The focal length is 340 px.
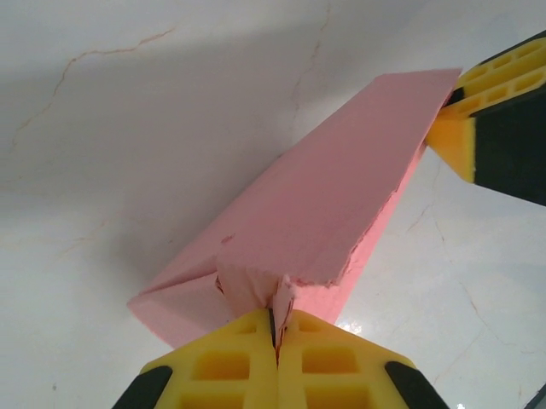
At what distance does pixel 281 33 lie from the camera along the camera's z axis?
0.902ft

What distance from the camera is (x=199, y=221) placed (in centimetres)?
22.6

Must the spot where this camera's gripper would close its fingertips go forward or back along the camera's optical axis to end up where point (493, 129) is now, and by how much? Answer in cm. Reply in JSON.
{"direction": "forward", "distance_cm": 5.0}

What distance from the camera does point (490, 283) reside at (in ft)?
1.116

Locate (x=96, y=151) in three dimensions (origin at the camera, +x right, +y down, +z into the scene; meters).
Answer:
(-0.109, -0.033, 0.206)

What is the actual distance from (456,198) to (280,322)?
31.6 centimetres

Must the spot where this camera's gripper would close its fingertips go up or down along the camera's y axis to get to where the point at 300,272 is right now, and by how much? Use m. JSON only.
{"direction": "up", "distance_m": 0.018}

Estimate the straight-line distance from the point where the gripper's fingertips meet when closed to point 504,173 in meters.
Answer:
0.130

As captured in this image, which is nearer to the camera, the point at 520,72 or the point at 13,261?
the point at 520,72

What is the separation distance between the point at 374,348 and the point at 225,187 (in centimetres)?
18.3

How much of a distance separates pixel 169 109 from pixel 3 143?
0.096 m

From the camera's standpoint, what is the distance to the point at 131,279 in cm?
20.5

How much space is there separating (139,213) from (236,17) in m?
0.168

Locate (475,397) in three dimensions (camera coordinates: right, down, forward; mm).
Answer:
(190, 182, 312)

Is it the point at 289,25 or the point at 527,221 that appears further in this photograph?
the point at 527,221

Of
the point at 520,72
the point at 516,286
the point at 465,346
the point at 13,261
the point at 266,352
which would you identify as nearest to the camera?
the point at 266,352

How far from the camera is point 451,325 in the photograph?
31.1 centimetres

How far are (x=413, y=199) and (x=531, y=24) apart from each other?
13.57 inches

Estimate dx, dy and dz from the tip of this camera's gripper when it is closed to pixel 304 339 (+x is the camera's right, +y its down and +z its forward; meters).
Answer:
(0.005, -0.005, -0.021)

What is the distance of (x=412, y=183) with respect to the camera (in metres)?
0.313

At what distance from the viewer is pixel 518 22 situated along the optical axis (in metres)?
0.430

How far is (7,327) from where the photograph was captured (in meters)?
0.177

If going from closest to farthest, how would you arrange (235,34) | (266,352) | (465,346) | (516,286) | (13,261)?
(266,352)
(13,261)
(235,34)
(465,346)
(516,286)

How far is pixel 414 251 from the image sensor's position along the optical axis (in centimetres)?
30.3

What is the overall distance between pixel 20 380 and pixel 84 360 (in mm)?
30

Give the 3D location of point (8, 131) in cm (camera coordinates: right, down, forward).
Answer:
(-15.0, -4.1, 18.8)

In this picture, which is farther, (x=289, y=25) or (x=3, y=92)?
(x=289, y=25)
